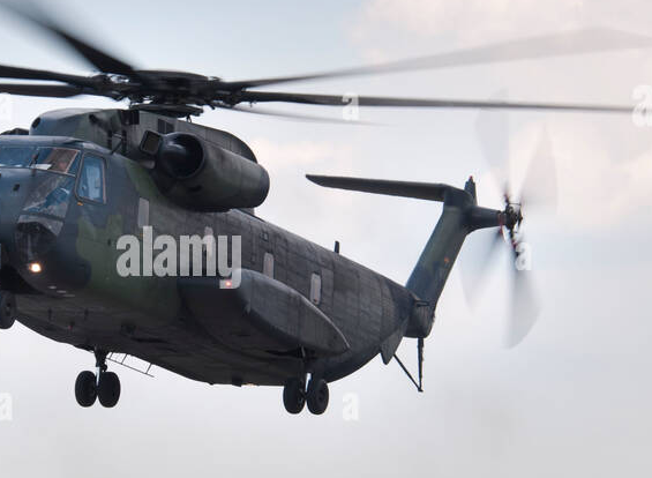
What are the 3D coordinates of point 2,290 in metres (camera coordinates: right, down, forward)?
(-5.76, 0.91, 29.98)

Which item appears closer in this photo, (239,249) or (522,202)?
(239,249)

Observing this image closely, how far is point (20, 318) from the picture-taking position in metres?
31.9

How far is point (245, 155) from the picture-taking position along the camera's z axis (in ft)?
113

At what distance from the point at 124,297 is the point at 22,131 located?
3614 mm

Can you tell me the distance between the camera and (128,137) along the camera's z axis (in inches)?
1282

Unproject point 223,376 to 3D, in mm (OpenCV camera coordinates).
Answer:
(-2235, 3007, 36944)

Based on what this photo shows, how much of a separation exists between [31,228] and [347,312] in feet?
36.8

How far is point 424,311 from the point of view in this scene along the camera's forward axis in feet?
143

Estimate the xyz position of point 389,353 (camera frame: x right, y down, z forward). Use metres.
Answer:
(1.54, 2.81, 41.68)

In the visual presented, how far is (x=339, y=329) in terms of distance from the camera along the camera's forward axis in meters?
38.4

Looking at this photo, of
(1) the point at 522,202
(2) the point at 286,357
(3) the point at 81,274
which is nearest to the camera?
(3) the point at 81,274

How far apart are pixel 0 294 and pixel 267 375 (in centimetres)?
851

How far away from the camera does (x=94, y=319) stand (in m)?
32.2

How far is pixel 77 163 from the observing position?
30720mm

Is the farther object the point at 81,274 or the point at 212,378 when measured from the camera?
the point at 212,378

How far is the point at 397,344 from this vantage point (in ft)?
138

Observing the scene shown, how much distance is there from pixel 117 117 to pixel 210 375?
22.9ft

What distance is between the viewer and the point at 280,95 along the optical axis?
32.3m

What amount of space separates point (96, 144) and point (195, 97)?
2428mm

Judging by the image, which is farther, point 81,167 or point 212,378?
point 212,378

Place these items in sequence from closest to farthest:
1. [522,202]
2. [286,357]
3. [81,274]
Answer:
[81,274] < [286,357] < [522,202]

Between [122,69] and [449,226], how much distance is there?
1648 cm
